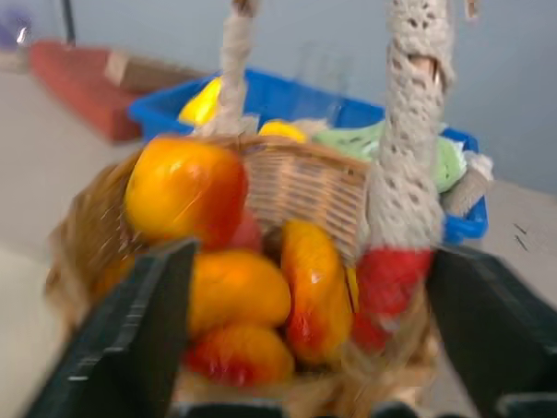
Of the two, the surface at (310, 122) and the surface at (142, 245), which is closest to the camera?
surface at (142, 245)
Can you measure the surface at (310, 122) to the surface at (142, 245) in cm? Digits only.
30.0
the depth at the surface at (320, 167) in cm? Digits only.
27.9
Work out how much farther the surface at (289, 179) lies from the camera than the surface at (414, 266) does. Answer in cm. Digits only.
18.9
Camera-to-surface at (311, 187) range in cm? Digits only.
28.2
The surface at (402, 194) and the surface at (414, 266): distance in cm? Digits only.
1.9
